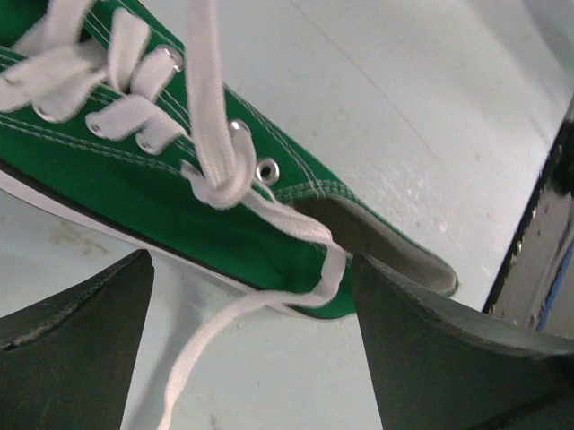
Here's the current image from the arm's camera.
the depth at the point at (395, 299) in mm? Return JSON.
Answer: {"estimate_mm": 106}
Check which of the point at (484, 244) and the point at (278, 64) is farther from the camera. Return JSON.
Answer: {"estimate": "point at (484, 244)"}
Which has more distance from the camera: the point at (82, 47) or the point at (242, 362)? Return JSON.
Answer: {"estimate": "point at (242, 362)"}
